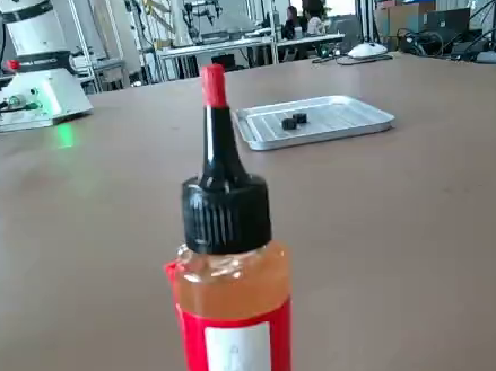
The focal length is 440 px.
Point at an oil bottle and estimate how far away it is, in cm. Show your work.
Position in the image: (231, 271)
Endpoints: (174, 291), (289, 284)
Span in the image = √((289 - 174)² + (291 - 284)²) = 115 px
Actual span ≈ 2.9 cm
Distance = focal length · actual span / span in the image = 440 · 2.9 / 115 = 11.1 cm
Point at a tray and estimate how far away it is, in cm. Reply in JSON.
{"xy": [336, 116], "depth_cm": 65.8}
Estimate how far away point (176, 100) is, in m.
1.096
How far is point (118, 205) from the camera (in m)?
0.435
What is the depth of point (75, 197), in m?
0.477
